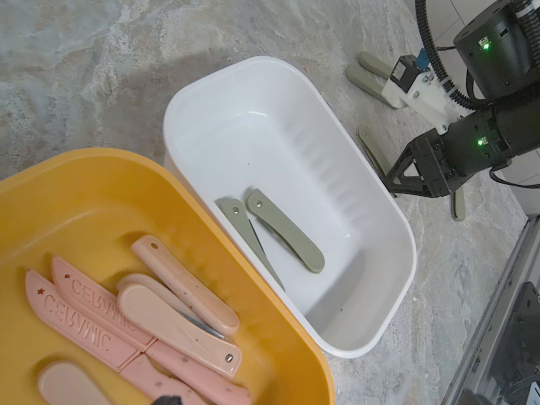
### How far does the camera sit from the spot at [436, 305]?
39.4 cm

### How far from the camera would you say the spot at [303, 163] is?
36.7 cm

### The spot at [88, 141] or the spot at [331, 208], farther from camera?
The spot at [331, 208]

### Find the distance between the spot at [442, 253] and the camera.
42.9 cm

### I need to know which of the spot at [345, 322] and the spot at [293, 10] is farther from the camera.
The spot at [293, 10]

